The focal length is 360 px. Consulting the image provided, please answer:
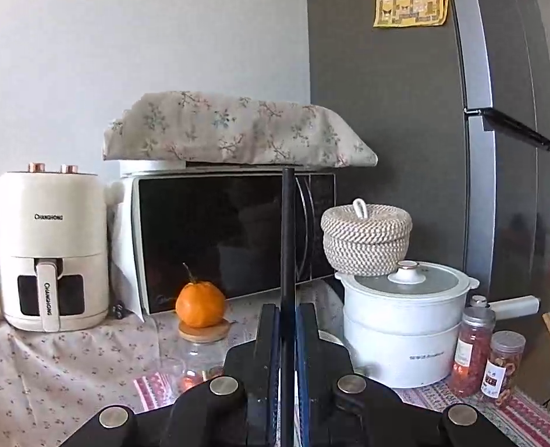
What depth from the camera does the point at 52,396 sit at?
534 millimetres

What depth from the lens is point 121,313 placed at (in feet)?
2.209

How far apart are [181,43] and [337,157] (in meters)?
0.583

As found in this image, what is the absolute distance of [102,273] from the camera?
645 mm

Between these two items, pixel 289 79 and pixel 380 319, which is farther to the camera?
pixel 289 79

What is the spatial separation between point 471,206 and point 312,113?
16.72 inches

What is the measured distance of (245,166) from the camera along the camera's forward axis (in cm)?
70.6

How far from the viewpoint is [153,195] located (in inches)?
23.55

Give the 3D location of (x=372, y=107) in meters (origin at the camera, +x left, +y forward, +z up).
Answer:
(-0.276, 0.954, 0.329)

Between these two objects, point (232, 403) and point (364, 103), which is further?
point (364, 103)

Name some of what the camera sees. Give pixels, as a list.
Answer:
- single black chopstick [286, 249]

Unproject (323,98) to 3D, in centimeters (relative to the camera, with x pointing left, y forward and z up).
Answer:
(-15.7, 112.5, 41.5)

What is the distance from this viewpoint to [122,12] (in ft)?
2.692

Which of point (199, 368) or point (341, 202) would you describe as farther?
point (341, 202)

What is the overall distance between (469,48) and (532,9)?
2.609ft

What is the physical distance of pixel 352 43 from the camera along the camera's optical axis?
984 mm

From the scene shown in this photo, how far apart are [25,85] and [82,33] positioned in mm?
209

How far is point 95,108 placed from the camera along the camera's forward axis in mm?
824
